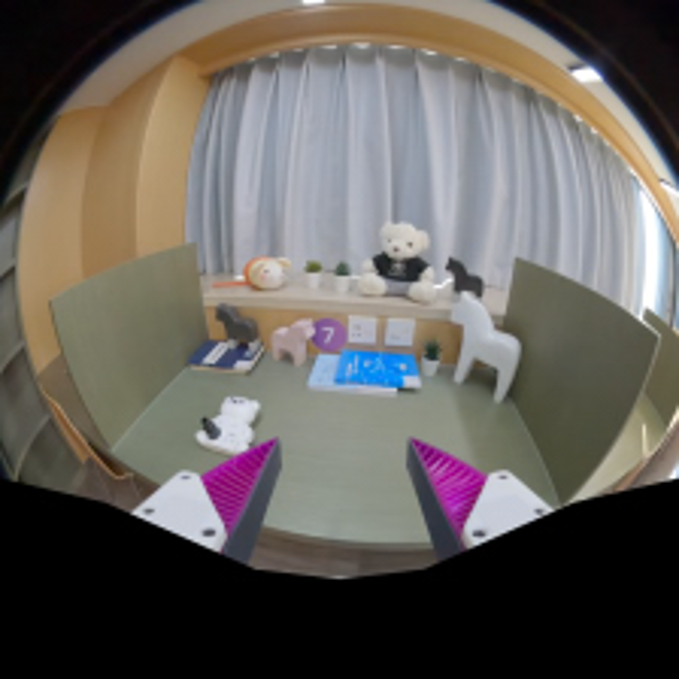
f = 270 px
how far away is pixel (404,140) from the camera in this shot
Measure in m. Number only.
0.929
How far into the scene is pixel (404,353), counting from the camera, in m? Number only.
0.843
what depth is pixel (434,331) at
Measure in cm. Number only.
80.0
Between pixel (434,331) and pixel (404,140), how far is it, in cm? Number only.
88.9
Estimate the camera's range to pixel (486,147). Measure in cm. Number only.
83.4
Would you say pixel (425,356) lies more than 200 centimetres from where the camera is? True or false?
False
